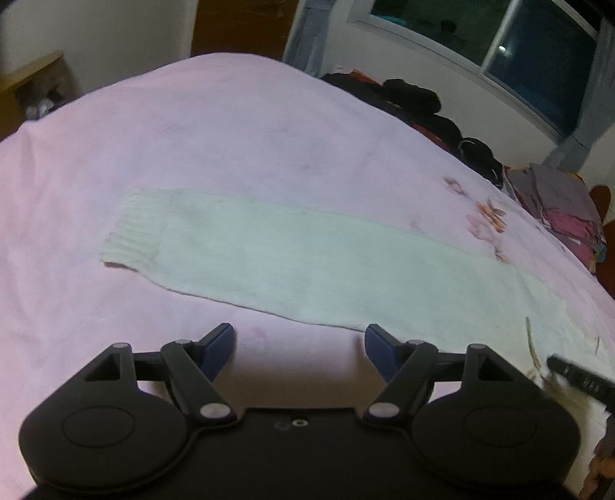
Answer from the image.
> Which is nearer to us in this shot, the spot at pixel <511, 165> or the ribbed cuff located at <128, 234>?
ribbed cuff located at <128, 234>
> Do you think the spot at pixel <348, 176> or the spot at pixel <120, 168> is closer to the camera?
spot at pixel <120, 168>
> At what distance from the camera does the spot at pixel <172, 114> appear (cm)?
25.4
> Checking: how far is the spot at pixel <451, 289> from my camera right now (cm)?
24.1
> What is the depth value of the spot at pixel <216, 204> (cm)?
20.7
